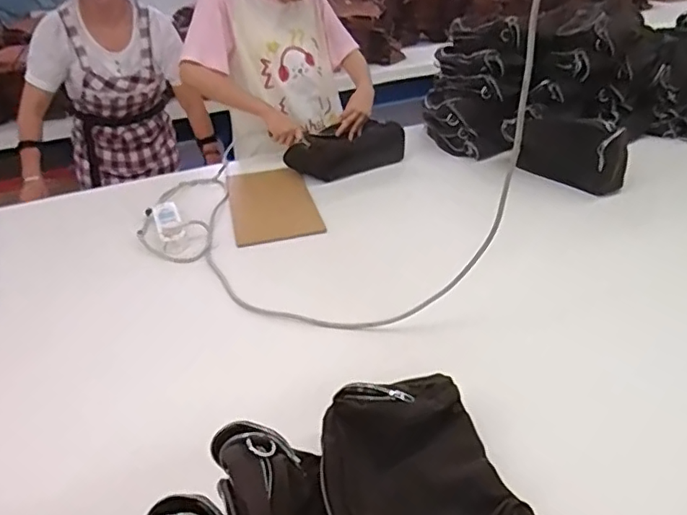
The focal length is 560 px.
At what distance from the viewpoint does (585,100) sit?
1.523m

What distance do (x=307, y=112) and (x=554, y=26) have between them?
2.385 ft

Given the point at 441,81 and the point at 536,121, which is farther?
the point at 441,81

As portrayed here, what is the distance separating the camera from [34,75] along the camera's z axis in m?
1.733

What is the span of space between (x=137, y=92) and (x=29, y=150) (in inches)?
14.82

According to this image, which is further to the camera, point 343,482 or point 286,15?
point 286,15

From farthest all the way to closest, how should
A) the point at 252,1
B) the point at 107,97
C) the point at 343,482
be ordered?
the point at 107,97, the point at 252,1, the point at 343,482

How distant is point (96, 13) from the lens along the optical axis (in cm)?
168.3

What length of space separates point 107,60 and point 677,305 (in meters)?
1.698

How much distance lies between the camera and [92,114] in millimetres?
1894

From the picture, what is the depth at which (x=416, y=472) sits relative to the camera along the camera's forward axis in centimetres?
60.7

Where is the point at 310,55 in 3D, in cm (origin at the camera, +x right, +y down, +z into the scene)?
(-9.7, -59.8, 166.5)

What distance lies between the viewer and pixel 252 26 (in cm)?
155.5

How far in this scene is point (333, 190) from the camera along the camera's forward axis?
138.0 centimetres

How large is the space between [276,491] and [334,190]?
3.097 feet

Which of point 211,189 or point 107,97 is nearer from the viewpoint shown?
point 211,189

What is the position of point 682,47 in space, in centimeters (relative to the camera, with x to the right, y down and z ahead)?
(93.8, -58.0, 155.5)

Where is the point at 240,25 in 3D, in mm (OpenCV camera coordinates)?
(-286, -645, 1561)

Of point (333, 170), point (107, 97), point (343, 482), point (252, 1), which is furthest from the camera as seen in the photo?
point (107, 97)

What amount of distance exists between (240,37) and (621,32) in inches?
39.85

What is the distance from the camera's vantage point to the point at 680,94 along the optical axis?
1562 millimetres

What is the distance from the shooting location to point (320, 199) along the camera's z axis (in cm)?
136.3

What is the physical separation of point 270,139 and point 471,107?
578 millimetres
